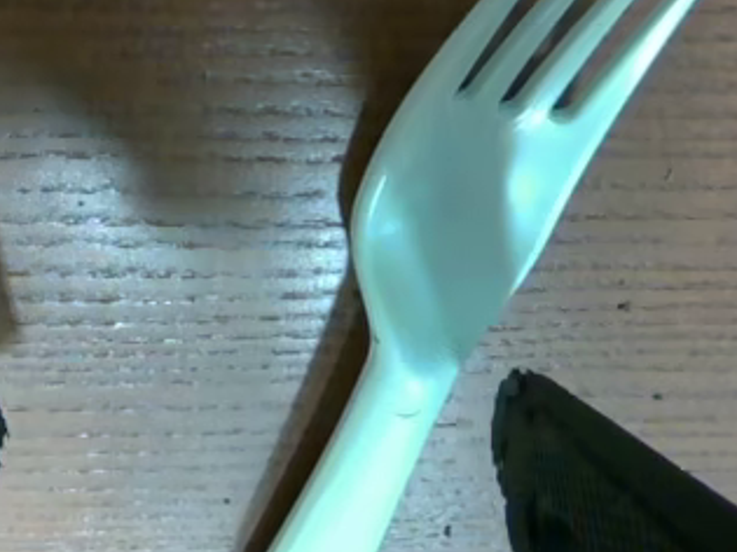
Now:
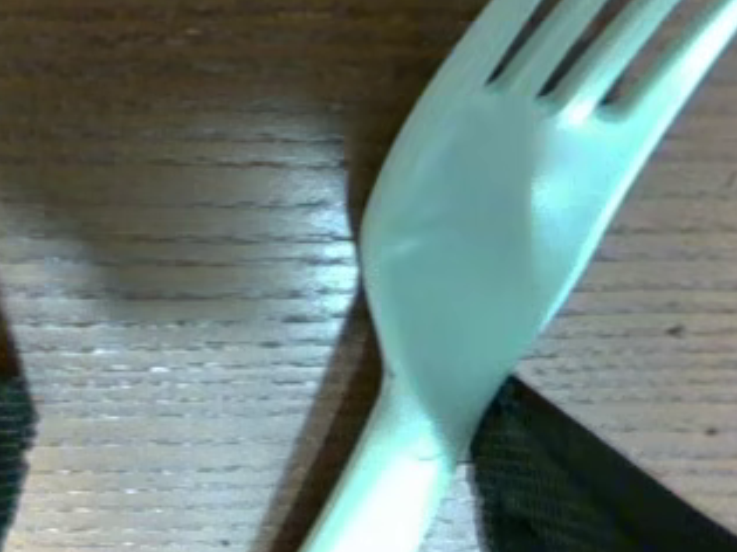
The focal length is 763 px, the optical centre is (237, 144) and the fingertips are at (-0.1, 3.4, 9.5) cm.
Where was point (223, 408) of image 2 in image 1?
[228, 376]
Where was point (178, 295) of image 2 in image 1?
[189, 274]
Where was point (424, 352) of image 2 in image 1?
[407, 325]
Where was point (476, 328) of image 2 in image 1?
[452, 304]
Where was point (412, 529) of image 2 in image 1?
[393, 486]
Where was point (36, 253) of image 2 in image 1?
[66, 237]
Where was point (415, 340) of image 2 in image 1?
[399, 315]
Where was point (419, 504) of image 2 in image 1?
[399, 460]
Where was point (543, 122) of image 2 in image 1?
[506, 124]
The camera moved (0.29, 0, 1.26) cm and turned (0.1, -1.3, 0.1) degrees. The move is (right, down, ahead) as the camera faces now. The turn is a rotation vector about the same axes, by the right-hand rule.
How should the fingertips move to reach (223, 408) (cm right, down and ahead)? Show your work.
In image 1: (228, 376)
Lens distortion: small
Without the rotation = (228, 376) rotated by (-0.1, 1.3, -0.1) degrees = (246, 377)
Disparity in y = 377 - 408 = -31 px
Pixels from centre = 377 - 144 = 233 px
Depth = (focal length * move down - pixels from centre * move ahead) / disparity = (763 * 0 - 233 * 1.26) / (-31) = (0 - 293.58) / (-31) = -293.58 / (-31) = 9.5 cm
Right of the camera = (x - centre x) * depth / focal length = (223 - 237) * 9.5 / 763 = -0.2 cm
Down from the camera = (y - centre y) * depth / focal length = (408 - 144) * 9.5 / 763 = 3.3 cm
Offset = (right, down, depth) - fingertips = (-0.2, 3.3, 9.5) - (-0.1, 3.4, 9.5) = (-0.1, -0.1, 0.0) cm
Between the fingers? yes
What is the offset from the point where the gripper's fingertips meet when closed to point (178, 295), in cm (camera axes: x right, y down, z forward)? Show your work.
In image 1: (189, 274)
Lens distortion: small
Without the rotation = (189, 274) rotated by (-0.1, 1.3, -0.1) degrees = (207, 275)
Disparity in x = 207 - 178 = 29 px
Pixels from centre = 207 - 237 = -30 px
Depth = (focal length * move right - pixels from centre * move ahead) / disparity = (763 * 0.29 - (-30) * 1.26) / 29 = (221.27 - (-37.8)) / 29 = 259.07 / 29 = 8.9 cm
Right of the camera = (x - centre x) * depth / focal length = (178 - 237) * 8.9 / 763 = -0.7 cm
Down from the camera = (y - centre y) * depth / focal length = (295 - 144) * 8.9 / 763 = 1.8 cm
Offset = (right, down, depth) - fingertips = (-0.7, 1.8, 8.9) - (-0.1, 3.4, 9.5) = (-0.6, -1.6, -0.6) cm
Between the fingers? maybe
